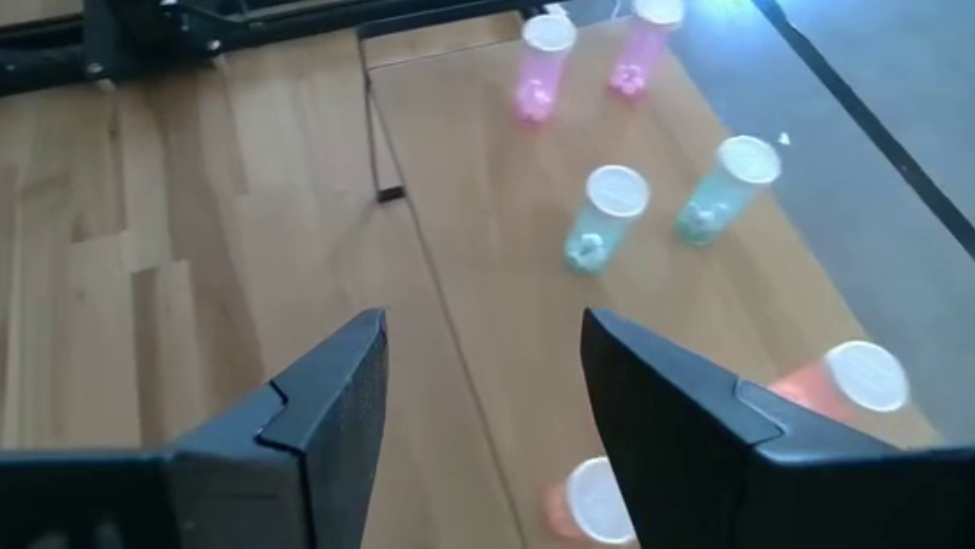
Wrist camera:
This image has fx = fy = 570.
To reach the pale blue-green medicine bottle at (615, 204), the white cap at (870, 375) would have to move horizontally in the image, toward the left.
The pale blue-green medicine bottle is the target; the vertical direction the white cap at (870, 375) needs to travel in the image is up.
